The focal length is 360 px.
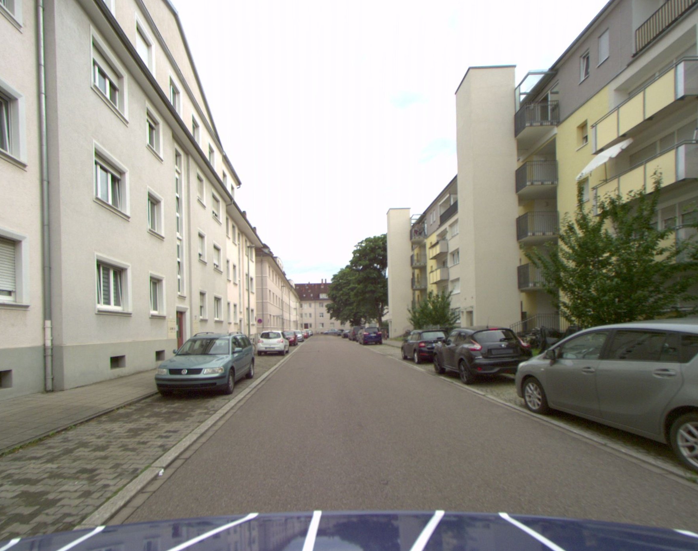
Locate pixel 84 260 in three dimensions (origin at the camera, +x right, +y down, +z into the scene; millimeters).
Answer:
(-6902, -403, 9029)

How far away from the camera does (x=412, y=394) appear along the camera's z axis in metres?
8.60

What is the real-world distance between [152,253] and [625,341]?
44.6 ft

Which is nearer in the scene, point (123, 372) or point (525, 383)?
point (525, 383)

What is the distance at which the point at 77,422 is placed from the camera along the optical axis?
18.8 ft

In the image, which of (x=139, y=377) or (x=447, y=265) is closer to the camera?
(x=139, y=377)

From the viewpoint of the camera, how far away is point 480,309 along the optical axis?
840 inches

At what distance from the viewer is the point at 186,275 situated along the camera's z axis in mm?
16490

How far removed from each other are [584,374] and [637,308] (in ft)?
31.4

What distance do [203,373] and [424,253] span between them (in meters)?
42.3

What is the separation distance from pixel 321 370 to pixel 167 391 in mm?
7540

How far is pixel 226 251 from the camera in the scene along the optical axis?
929 inches

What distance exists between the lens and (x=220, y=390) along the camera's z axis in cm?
767

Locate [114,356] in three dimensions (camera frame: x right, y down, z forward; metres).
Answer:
(-6.89, 2.34, 9.83)

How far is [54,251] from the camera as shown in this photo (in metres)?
8.09

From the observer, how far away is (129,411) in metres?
6.87

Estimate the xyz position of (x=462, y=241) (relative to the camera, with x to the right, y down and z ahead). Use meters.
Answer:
(6.90, -1.97, 23.60)

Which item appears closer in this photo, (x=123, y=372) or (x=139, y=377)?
(x=123, y=372)

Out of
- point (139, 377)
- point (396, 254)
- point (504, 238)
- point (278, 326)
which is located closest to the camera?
point (139, 377)

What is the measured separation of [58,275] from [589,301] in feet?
52.4

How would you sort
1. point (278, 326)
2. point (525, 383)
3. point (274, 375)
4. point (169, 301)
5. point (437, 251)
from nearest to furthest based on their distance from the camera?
point (525, 383), point (274, 375), point (169, 301), point (437, 251), point (278, 326)

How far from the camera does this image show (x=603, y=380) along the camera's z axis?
5.04m

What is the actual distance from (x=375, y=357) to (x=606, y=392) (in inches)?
596
